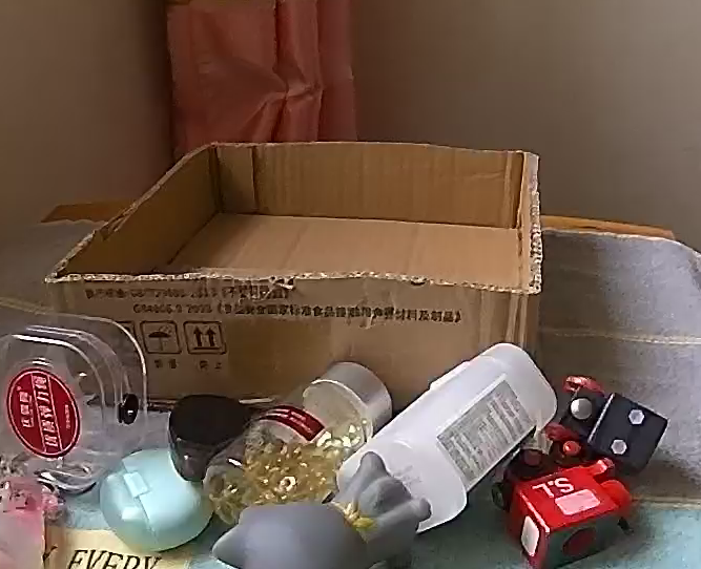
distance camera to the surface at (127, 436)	14.0 inches
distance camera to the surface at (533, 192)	19.1 inches
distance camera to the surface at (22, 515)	12.5 inches
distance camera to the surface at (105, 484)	13.2 inches
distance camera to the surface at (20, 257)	23.6 inches
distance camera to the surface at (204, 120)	40.0 inches
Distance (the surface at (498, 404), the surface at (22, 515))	8.5 inches
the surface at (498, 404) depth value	12.4 inches
